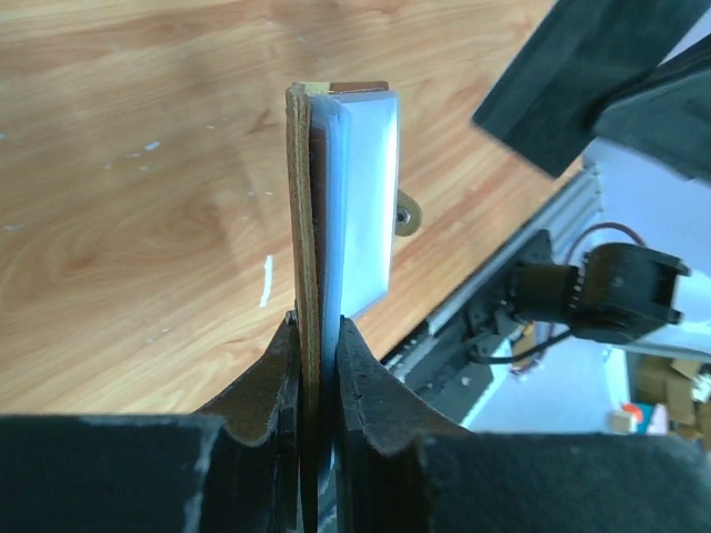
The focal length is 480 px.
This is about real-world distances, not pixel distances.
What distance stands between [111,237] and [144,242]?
0.017 metres

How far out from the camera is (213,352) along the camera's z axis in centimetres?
28.1

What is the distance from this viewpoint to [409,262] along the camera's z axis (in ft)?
1.359

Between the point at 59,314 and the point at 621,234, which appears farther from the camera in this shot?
the point at 621,234

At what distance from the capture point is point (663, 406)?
3.817 meters

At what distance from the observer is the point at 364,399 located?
0.086m

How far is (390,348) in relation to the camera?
15.81 inches

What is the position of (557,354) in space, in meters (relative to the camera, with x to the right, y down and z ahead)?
(0.266, 0.117, 0.650)

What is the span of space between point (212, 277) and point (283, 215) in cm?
6.5

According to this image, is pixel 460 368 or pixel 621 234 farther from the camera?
pixel 621 234

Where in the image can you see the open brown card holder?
(351, 189)

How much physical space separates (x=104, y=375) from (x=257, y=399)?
0.623 feet

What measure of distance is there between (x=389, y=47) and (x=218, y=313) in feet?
0.821

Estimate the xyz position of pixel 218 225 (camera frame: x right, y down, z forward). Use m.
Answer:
(-0.081, -0.024, 0.280)

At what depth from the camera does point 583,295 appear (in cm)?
45.9

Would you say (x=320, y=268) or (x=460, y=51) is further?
(x=460, y=51)

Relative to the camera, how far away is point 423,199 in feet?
1.393

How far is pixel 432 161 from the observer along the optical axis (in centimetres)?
43.1
